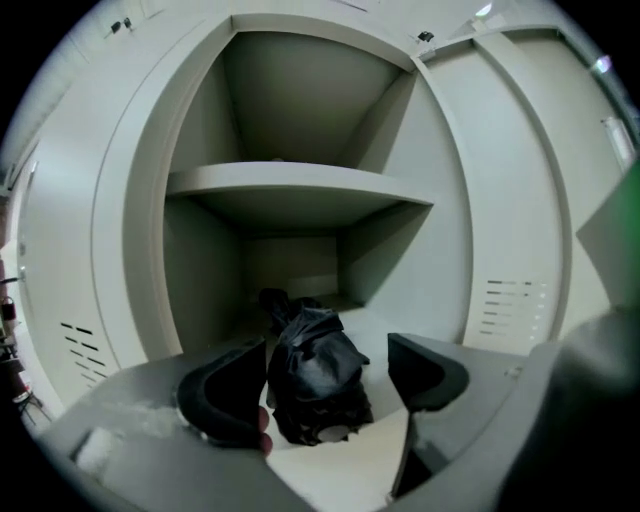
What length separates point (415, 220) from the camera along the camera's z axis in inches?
7.63

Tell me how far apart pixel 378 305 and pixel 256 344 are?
263 mm

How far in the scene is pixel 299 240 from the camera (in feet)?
1.43

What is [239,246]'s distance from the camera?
358mm

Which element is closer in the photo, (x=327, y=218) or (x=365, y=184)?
(x=365, y=184)

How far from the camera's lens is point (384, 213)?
10.00 inches

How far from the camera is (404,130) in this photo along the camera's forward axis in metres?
0.18

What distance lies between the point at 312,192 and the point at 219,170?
9.0cm

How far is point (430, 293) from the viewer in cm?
17.5

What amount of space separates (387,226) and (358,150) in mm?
227

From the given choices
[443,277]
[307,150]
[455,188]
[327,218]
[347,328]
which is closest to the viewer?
[455,188]

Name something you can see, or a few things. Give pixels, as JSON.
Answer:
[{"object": "black folded umbrella", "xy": [310, 350]}]

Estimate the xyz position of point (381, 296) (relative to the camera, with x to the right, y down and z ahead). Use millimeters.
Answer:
(115, 77, 280)

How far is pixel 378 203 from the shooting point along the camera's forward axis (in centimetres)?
19.5

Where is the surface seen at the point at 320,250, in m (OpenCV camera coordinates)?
(-0.007, -0.021, 0.454)

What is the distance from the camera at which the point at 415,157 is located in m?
0.18

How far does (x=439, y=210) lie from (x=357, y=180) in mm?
113

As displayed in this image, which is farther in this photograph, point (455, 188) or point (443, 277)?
point (443, 277)
